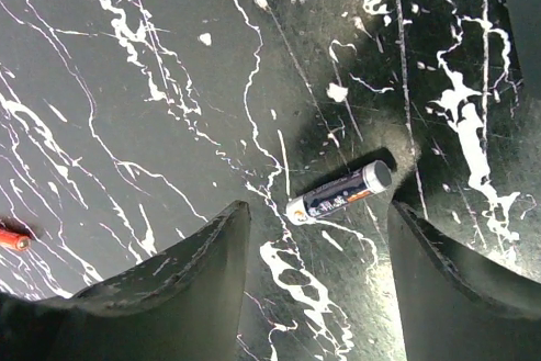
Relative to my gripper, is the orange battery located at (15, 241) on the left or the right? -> It's left for the orange battery located at (15, 241).
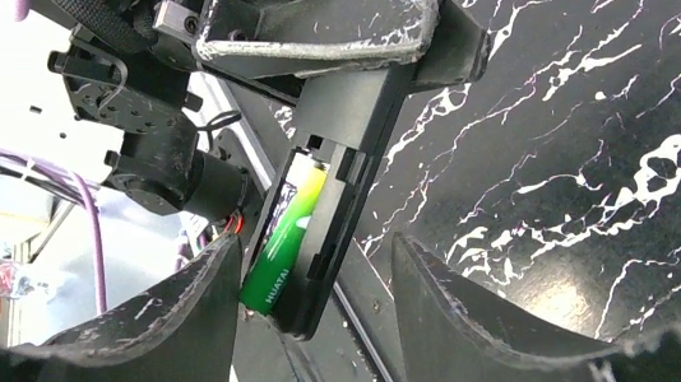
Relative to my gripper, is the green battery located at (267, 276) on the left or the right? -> It's left for the green battery located at (267, 276).
